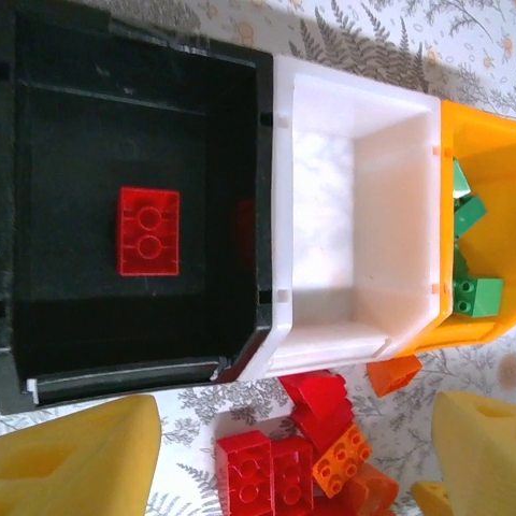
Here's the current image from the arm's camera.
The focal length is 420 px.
Question: If each half of the frame held a separate inventory, which half's inventory, left or right, would be missing the yellow-orange bin located at (507,172)?
Answer: left

Question: Compared with panning left, does panning the camera right carry less or more chance of the yellow-orange bin located at (507,172) blocking the middle of the view?
Answer: more

